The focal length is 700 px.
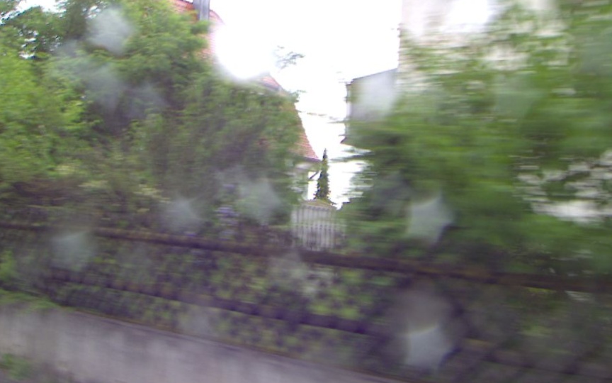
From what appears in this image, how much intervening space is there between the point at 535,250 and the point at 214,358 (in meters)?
2.16

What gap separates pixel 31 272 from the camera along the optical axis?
6.07 m

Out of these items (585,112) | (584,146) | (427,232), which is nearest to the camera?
(584,146)

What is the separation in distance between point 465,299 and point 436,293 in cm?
65

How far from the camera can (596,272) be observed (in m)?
3.46

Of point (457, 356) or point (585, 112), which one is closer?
point (457, 356)

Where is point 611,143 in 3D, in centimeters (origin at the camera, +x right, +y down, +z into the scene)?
(144, -21, 354)

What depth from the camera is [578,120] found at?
3.70 meters

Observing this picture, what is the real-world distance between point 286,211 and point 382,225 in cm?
522

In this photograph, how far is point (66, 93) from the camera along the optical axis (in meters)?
10.0

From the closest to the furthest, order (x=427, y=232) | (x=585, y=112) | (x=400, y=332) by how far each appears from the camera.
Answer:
(x=585, y=112)
(x=400, y=332)
(x=427, y=232)

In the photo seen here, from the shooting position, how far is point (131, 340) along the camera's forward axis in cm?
513

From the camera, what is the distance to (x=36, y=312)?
584cm

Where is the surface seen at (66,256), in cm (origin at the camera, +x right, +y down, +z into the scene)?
(-230, 60, 649)

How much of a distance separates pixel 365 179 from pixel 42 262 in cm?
313

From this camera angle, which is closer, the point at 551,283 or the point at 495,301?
the point at 551,283

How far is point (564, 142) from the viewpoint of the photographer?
3679 millimetres

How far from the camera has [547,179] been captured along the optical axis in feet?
15.1

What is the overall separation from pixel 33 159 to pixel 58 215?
110cm

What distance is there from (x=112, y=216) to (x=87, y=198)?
0.95ft

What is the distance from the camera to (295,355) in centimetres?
499

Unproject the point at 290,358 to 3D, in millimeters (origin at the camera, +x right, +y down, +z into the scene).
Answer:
(-111, 1102, 4739)

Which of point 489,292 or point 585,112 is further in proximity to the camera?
point 585,112
